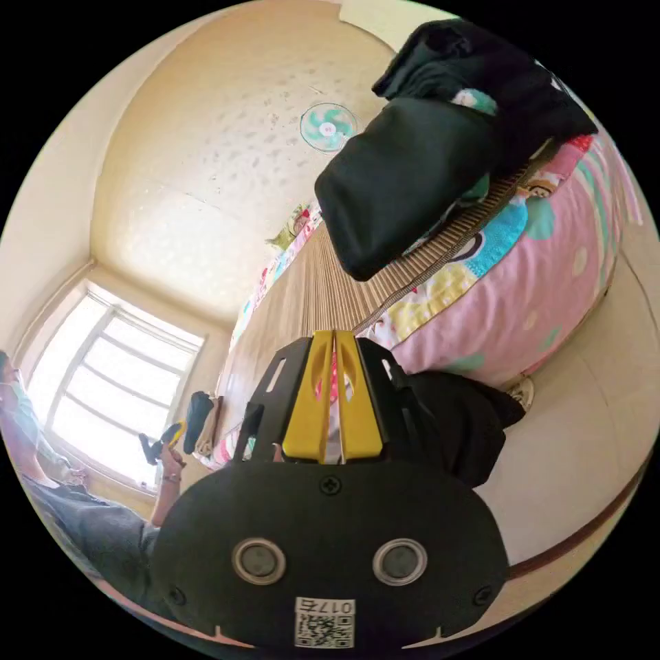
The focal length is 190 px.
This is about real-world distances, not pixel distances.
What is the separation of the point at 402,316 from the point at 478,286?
111 millimetres

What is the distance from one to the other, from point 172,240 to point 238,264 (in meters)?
0.84

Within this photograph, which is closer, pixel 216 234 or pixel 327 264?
pixel 327 264

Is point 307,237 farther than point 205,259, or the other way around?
point 205,259

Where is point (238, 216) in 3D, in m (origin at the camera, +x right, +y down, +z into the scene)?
(-0.866, -1.131, 1.498)

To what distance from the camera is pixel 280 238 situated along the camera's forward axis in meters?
1.49

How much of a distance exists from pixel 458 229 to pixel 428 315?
15.1 centimetres

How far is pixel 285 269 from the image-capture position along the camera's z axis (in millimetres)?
1148

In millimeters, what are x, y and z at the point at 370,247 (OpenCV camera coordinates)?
(49, -104, 208)

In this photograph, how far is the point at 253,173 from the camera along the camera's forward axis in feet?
4.08

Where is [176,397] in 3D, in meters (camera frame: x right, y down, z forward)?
(-1.658, 0.665, 1.626)

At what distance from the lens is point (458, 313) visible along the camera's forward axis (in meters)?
0.20

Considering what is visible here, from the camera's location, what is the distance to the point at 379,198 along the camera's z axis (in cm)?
18.5

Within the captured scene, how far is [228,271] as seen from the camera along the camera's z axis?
189.7 centimetres

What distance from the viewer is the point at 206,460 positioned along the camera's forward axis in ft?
3.00

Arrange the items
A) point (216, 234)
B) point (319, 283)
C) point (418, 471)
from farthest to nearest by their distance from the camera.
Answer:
point (216, 234)
point (319, 283)
point (418, 471)

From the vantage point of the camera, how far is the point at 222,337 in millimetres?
2314

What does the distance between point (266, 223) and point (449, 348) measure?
1896mm

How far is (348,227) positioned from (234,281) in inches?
84.52

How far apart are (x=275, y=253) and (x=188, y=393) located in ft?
5.66

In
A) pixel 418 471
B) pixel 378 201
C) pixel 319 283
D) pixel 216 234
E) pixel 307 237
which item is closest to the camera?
pixel 418 471

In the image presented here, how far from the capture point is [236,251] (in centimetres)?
174.7

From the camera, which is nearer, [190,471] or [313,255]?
[313,255]
